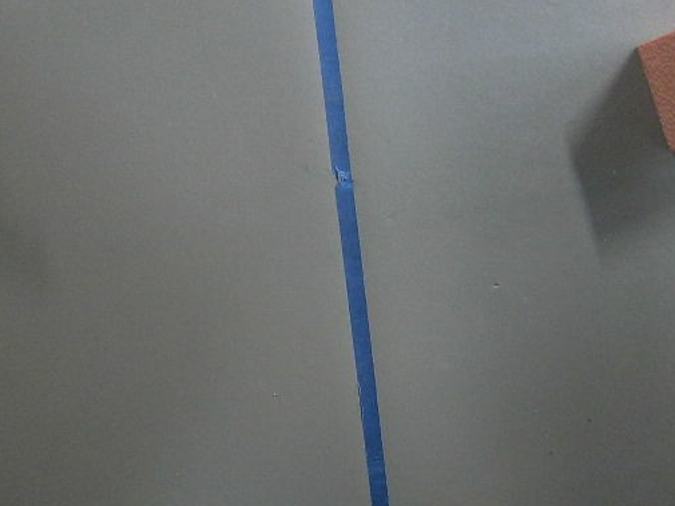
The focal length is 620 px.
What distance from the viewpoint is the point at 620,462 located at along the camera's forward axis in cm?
35.7

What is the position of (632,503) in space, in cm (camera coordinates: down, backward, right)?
(14.5, -35.9, 17.0)

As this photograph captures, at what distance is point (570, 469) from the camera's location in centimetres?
35.5

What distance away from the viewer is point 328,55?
0.329 meters

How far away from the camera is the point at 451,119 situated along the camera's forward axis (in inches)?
13.20

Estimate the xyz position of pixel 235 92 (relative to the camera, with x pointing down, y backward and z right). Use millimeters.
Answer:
(-84, -327, -53)

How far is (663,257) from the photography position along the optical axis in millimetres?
348

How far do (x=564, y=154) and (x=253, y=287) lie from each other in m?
0.183

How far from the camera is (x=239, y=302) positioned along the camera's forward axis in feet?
1.103

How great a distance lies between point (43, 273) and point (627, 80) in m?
0.329

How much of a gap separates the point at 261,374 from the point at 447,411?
4.17 inches

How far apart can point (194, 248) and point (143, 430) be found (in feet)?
0.345

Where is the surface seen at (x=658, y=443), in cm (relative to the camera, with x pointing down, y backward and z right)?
(10.9, -35.7, 18.3)

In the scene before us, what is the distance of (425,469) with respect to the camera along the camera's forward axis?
1.149 feet

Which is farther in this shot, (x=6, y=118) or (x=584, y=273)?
(x=584, y=273)

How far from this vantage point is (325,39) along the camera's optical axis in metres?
0.328

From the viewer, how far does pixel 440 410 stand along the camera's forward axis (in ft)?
1.142

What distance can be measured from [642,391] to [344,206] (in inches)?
7.80

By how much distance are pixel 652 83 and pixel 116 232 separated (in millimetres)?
295
